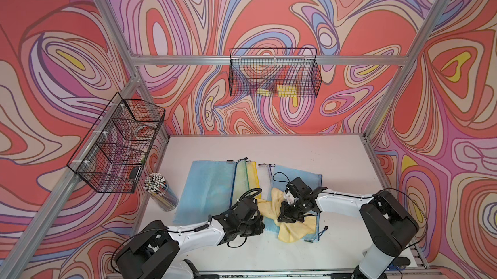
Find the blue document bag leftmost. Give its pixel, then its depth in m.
(208, 187), 1.013 m
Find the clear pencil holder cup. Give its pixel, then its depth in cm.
(156, 185), 80.9 cm
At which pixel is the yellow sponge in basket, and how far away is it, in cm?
(287, 90), 93.2 cm
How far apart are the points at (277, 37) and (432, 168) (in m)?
0.800
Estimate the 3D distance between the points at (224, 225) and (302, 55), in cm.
76.8
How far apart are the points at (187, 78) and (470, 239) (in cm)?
122.9
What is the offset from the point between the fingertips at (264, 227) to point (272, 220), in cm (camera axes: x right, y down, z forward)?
3.5, -1.7, 3.3
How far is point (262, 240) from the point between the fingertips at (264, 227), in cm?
5.6
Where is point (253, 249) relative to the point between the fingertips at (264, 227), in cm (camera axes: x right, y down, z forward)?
-4.2, 8.1, -2.4
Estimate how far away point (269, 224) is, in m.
0.885
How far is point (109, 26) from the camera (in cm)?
78.4
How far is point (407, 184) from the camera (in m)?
0.947
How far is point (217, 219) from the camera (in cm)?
63.2
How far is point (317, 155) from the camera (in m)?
1.135
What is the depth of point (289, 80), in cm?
102.7
